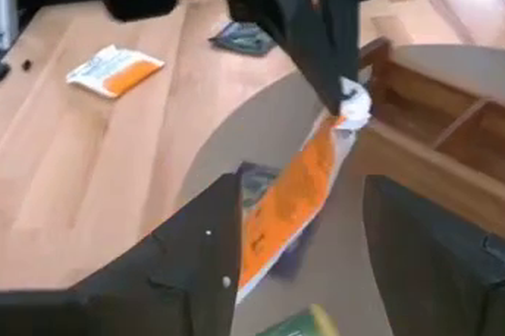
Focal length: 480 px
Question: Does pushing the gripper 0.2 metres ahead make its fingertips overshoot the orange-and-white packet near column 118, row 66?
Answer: No

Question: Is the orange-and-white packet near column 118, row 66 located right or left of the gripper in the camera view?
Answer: Left

